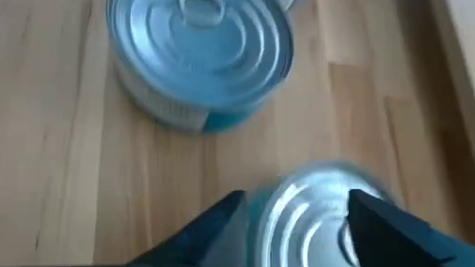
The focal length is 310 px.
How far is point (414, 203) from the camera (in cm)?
20.1
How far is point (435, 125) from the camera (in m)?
0.232
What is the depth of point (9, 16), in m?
0.138
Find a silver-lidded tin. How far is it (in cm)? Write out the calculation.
Position in the image: (200, 31)
Edge pixels: (116, 55), (292, 55)
Span in the image = 292 - 116 = 176 px
Real span ~ 7.9 cm
Depth = focal length * real span / span in the image = 310 * 7.9 / 176 = 13.9 cm
